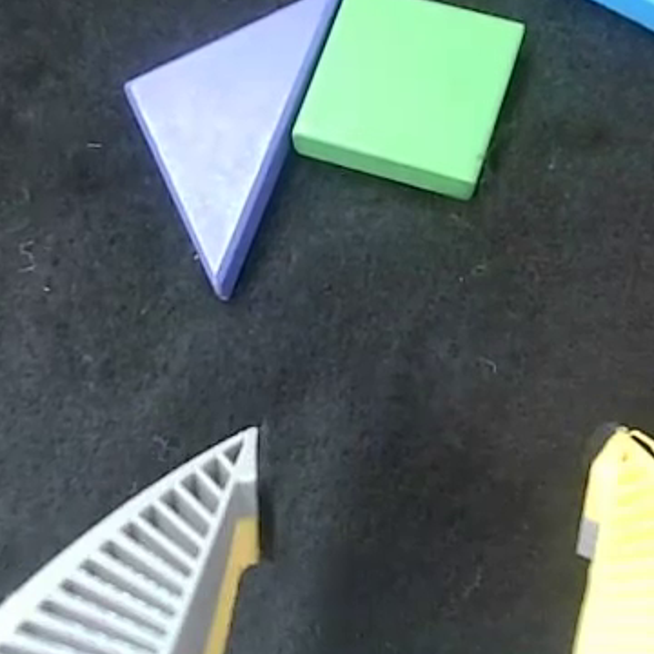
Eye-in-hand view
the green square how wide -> approximately 37 mm
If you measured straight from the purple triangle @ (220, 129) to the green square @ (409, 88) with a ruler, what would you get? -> approximately 38 mm
